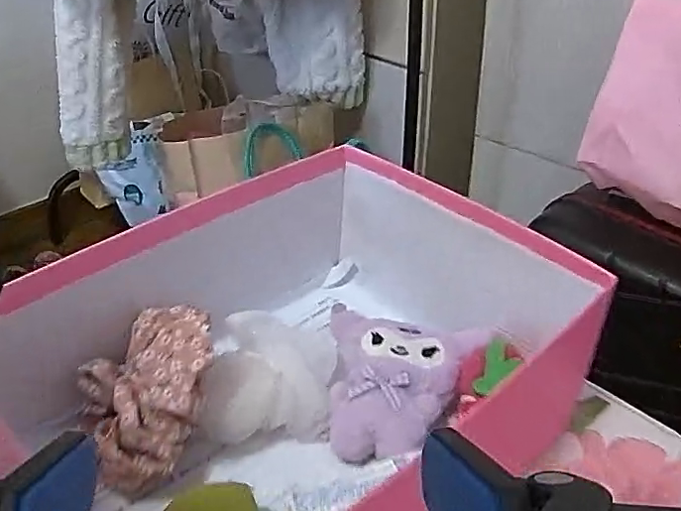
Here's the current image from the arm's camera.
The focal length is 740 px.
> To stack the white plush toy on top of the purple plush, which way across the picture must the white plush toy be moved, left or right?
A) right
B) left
A
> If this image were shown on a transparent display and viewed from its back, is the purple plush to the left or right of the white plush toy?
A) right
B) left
B
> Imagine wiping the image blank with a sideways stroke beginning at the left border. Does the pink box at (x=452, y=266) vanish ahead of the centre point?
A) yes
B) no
B
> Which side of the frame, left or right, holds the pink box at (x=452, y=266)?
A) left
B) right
B
